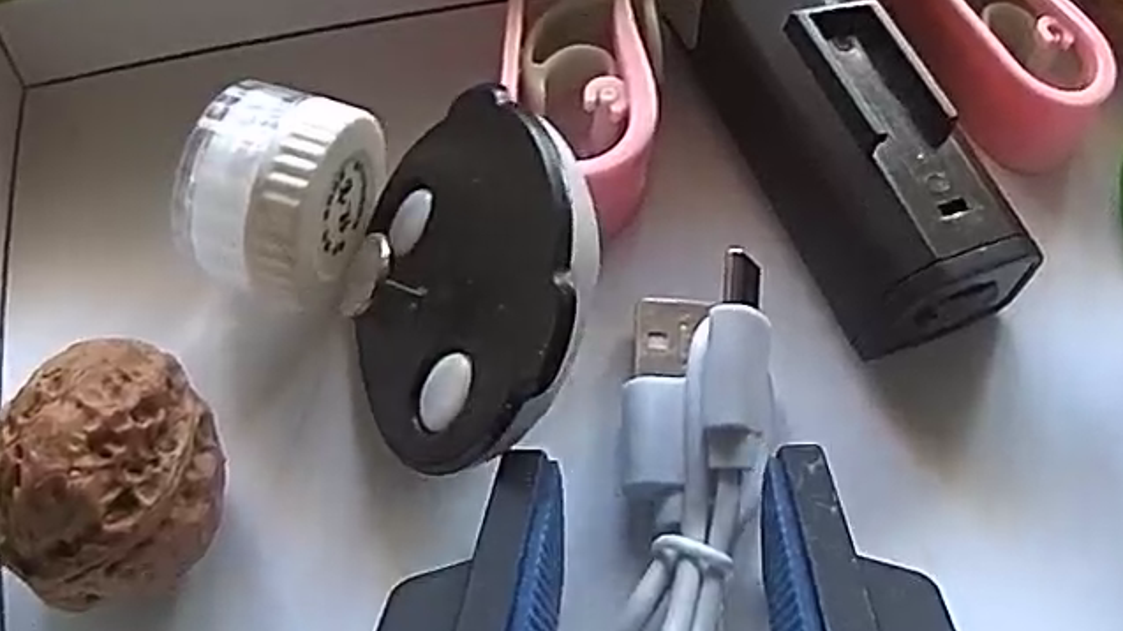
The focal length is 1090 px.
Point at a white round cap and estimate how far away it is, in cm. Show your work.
Pixel: (279, 178)
Endpoints: (243, 289), (308, 95)
Span in the image = √((308 - 243)² + (289 - 95)²) = 205 px
Physical span ≈ 2.5 cm
Depth = focal length × physical span / span in the image = 1090 × 2.5 / 205 = 13.3 cm
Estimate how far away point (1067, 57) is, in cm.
16.2
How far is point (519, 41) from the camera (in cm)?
14.8
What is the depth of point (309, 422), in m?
0.132
